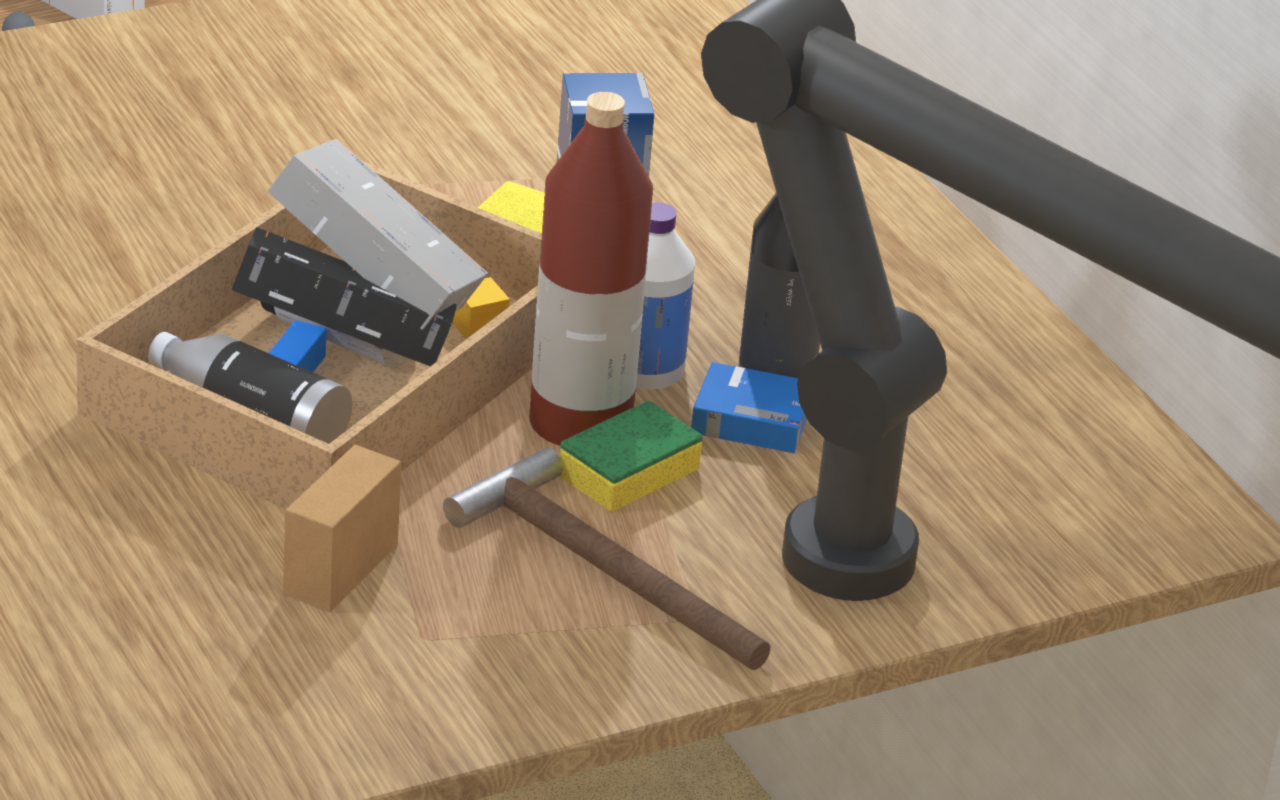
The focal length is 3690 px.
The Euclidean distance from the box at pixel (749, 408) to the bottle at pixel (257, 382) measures 0.42 m.
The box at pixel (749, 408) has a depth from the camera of 3.11 m.
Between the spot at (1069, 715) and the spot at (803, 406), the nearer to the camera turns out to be the spot at (803, 406).
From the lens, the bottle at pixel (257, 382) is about 3.03 m away.
